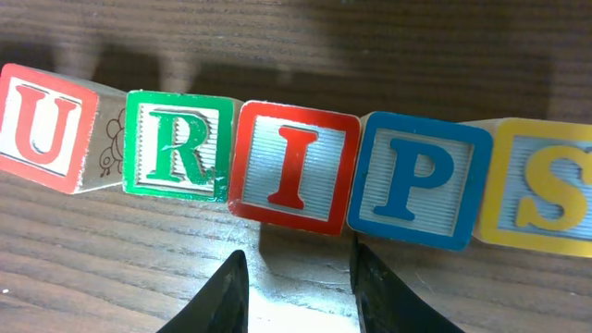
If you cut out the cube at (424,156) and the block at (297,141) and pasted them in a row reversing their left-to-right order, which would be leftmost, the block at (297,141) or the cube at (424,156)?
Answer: the cube
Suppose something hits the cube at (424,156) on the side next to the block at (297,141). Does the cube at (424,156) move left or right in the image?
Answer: right
